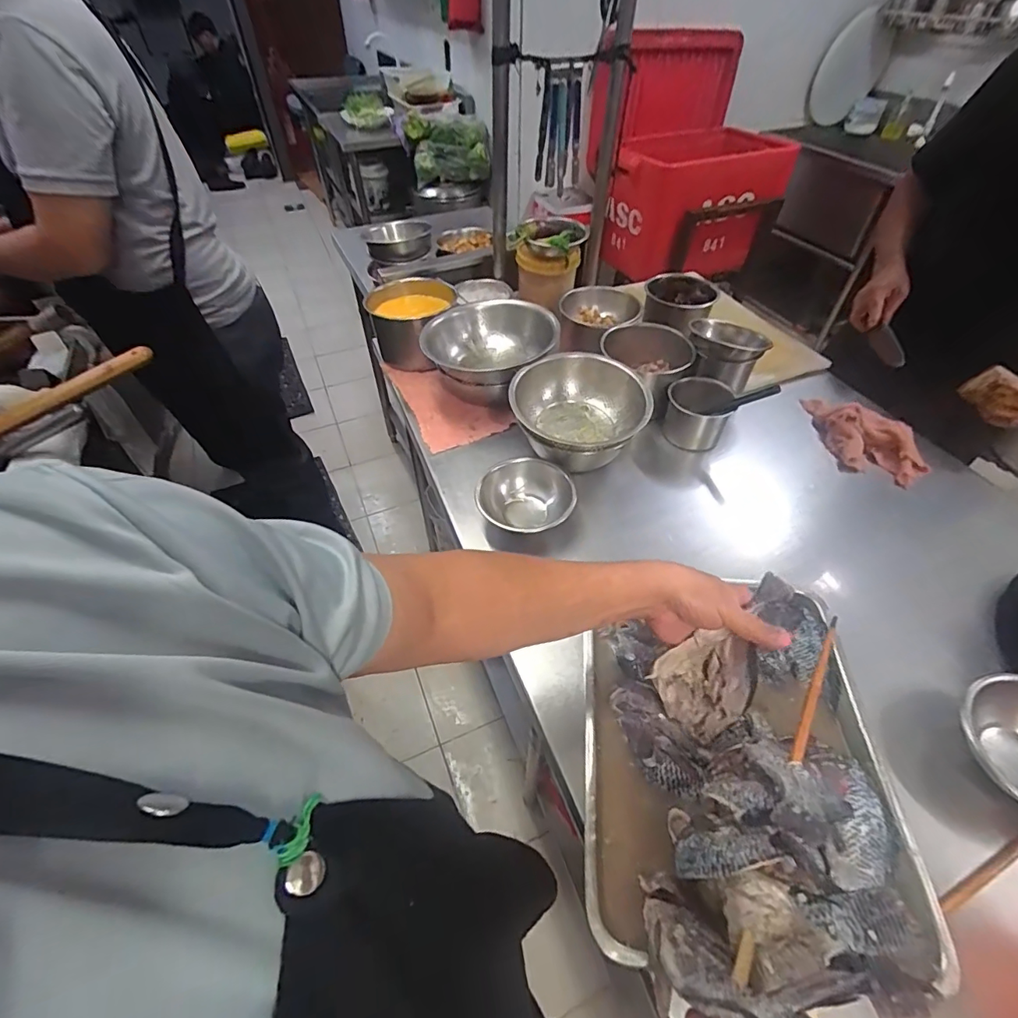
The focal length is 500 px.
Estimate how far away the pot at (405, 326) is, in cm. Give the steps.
Endpoints: (411, 277), (411, 371)
Physical size ≈ 20.4 cm
Size in the image = 371 - 277 = 94 px
Distance from the camera = focal length × physical size / size in the image = 500 × 20.4 / 94 = 108.5 cm
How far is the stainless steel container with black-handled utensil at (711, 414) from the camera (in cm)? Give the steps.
Endpoints: (672, 384), (780, 392)
Physical size ≈ 19.5 cm
Size in the image = √((780 - 672)² + (392 - 384)²) = 108 px
Distance from the camera = focal length × physical size / size in the image = 500 × 19.5 / 108 = 90.3 cm
